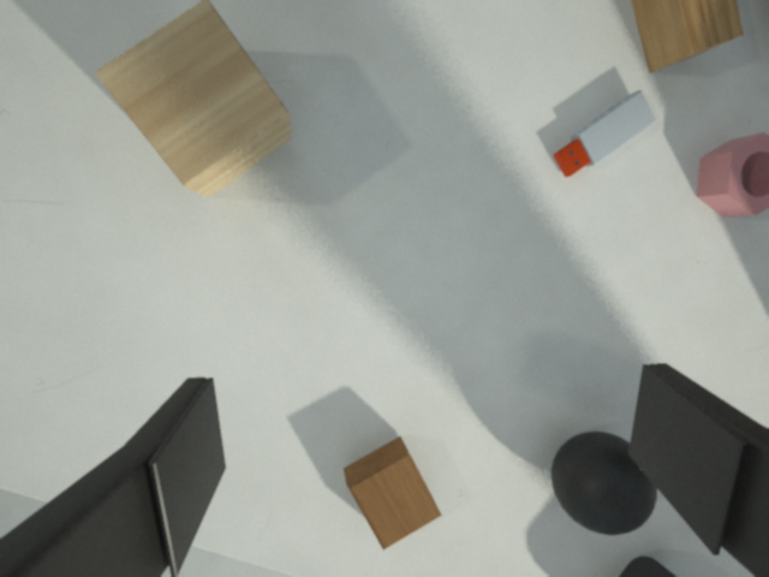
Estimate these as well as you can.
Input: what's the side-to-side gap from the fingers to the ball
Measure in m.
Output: Right 0.081 m
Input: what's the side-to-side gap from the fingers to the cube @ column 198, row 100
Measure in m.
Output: Left 0.065 m
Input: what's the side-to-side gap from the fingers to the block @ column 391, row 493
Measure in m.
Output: Left 0.005 m
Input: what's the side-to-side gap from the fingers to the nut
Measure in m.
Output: Right 0.147 m
